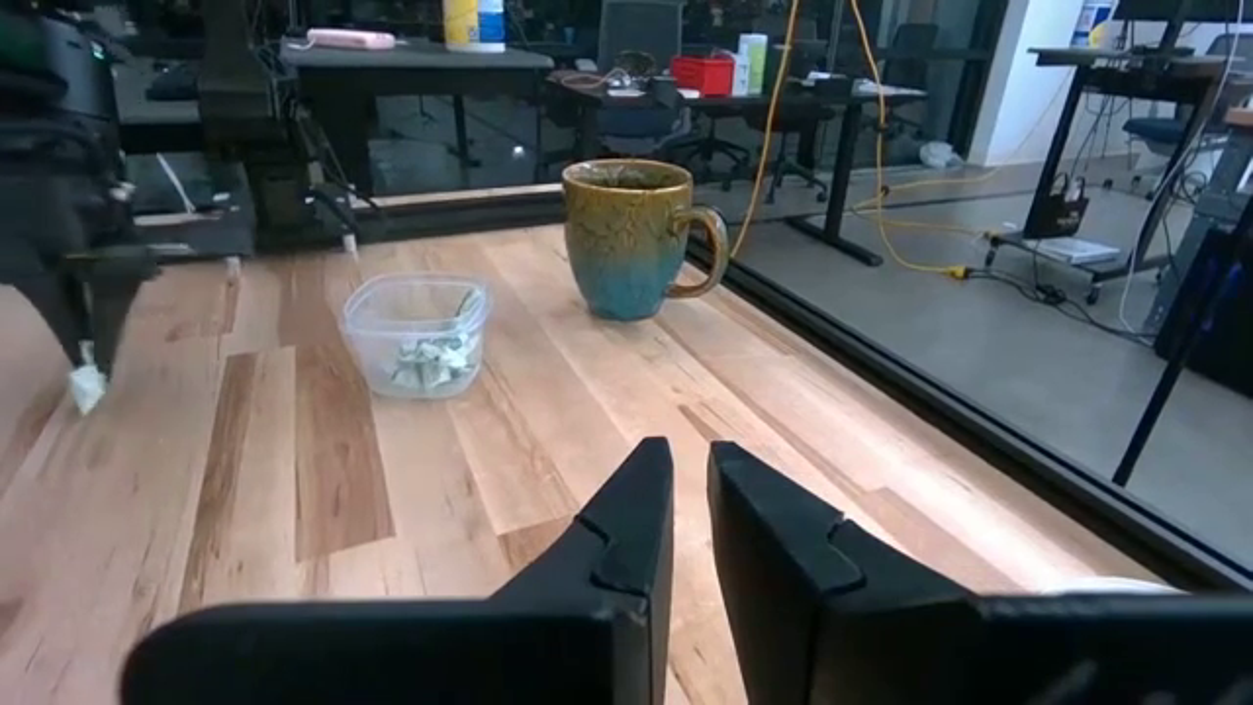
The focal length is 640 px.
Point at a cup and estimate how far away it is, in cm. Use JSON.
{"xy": [633, 212], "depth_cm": 46.0}
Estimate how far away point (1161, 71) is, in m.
2.643
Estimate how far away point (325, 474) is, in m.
0.347
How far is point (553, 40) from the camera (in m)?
3.385
